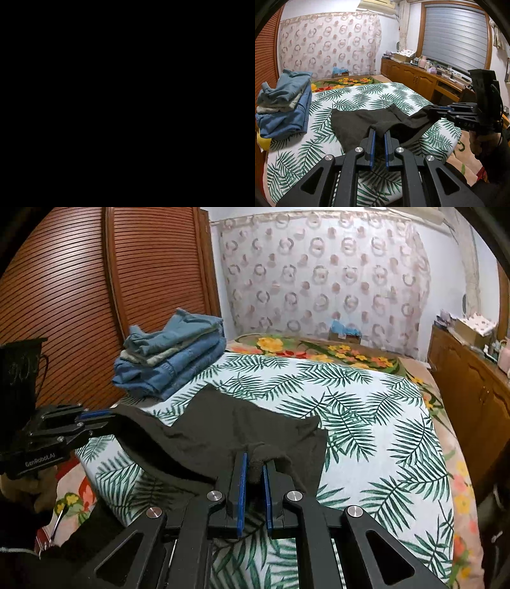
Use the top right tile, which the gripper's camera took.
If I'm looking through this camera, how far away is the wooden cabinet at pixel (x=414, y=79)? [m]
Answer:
about 1.54 m
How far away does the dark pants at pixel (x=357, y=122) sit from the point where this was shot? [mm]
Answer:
about 259 mm
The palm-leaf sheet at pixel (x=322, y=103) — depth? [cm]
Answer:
about 34 cm
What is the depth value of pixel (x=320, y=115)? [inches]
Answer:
about 11 in
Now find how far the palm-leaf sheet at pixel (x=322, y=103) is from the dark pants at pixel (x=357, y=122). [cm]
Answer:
about 19 cm
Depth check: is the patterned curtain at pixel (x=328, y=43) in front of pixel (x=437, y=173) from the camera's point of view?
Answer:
nope
